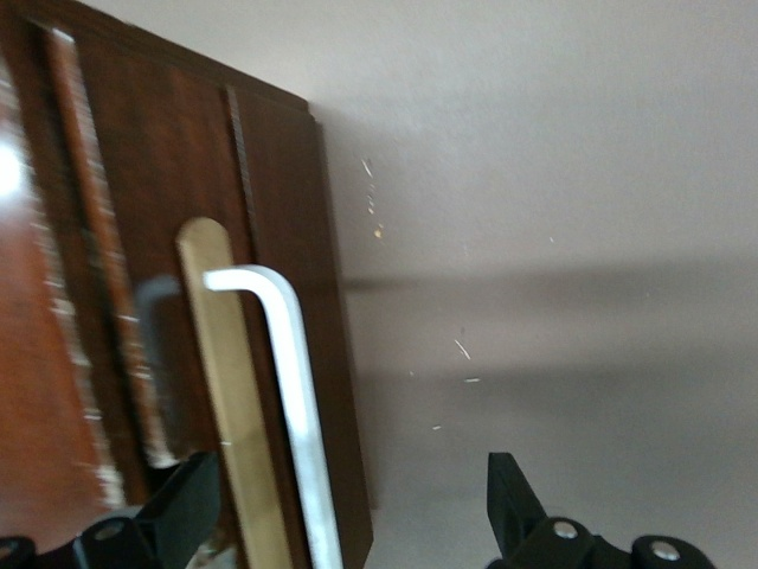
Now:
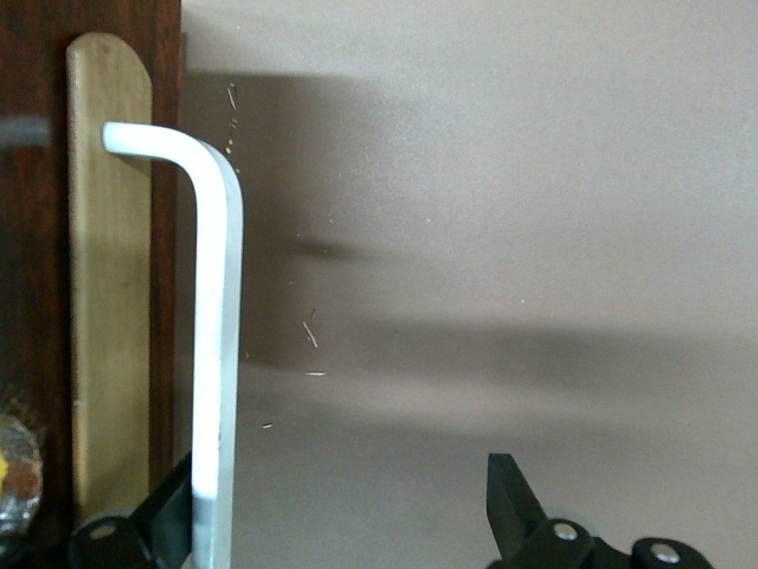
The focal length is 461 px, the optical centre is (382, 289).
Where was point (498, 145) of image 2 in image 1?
[605, 164]
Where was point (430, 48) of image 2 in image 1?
[531, 93]
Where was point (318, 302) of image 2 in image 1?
[465, 322]
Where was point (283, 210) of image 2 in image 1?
[424, 251]
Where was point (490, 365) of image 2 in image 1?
[626, 352]
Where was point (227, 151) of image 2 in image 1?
[370, 211]
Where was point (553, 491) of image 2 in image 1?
[702, 452]
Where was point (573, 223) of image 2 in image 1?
[687, 219]
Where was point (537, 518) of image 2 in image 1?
on the gripper
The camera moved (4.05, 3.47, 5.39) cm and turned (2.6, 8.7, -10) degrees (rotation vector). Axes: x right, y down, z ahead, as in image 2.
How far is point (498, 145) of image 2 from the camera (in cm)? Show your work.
Match in image 1: (605, 164)
Lens distortion: small
With the camera's turn undone = (605, 164) rotated by (-2.6, -8.7, 10) degrees = (538, 225)
Disparity in y = 225 - 145 = 80 px
Pixels from centre = 225 - 289 = -64 px
Depth = (focal length * move down - pixels from centre * move ahead) / disparity = (461 * 3.47 - (-64) * 5.39) / 80 = (1599.67 - (-344.96)) / 80 = 1944.63 / 80 = 24.3 cm
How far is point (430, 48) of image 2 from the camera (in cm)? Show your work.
Match in image 1: (531, 93)
Lens distortion: small
With the camera's turn undone = (531, 93) rotated by (-2.6, -8.7, 10) degrees = (483, 146)
Disparity in y = 146 - 48 = 98 px
Pixels from centre = 146 - 289 = -143 px
Depth = (focal length * move down - pixels from centre * move ahead) / disparity = (461 * 3.47 - (-143) * 5.39) / 98 = (1599.67 - (-770.77)) / 98 = 2370.44 / 98 = 24.2 cm
